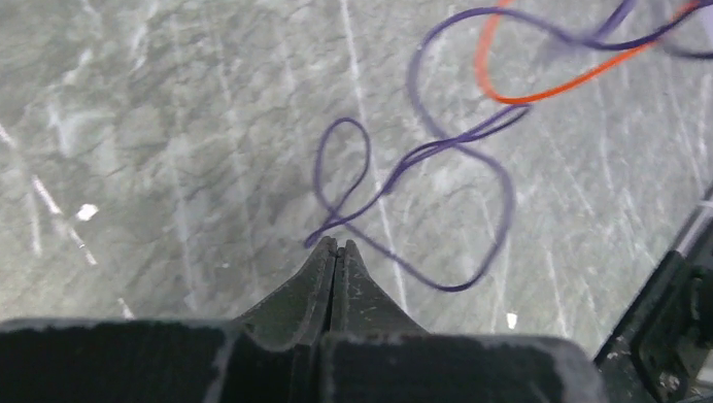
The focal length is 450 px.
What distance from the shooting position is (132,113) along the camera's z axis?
19.3 cm

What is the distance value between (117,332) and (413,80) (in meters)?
0.255

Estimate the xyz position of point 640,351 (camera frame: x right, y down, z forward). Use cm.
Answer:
(21.4, 11.3, 33.2)

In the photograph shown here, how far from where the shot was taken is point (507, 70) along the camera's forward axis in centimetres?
31.2

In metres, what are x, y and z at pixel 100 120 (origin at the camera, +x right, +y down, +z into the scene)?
(-0.108, -0.034, 0.186)

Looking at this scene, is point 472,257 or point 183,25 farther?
point 472,257

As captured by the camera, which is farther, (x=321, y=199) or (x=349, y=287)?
(x=321, y=199)

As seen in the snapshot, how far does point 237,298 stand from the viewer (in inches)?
8.07

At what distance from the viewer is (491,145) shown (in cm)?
29.5

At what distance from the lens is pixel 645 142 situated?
0.388 m

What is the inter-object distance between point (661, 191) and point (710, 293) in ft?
0.301

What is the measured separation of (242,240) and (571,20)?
1.045 ft

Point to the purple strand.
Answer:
[457, 147]

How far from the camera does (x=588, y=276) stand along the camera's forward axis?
327 millimetres

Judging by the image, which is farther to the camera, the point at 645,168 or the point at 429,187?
the point at 645,168

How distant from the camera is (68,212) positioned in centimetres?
17.7

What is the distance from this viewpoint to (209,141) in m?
0.207

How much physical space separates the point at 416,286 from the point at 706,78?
1.422ft
